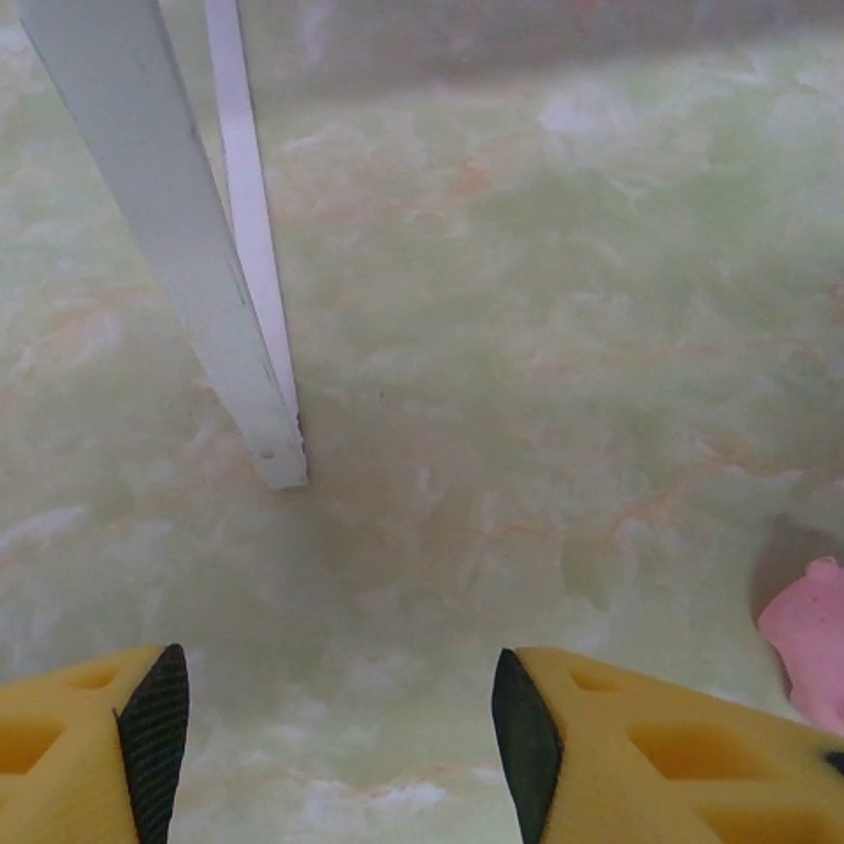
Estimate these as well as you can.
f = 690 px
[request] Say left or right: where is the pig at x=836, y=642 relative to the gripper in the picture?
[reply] Right.
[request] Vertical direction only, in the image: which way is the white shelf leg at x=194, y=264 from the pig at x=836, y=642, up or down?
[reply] Up.
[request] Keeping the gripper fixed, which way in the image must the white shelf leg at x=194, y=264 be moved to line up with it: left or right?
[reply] Right.
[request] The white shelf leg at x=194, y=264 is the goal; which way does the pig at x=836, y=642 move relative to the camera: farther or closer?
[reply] Closer.
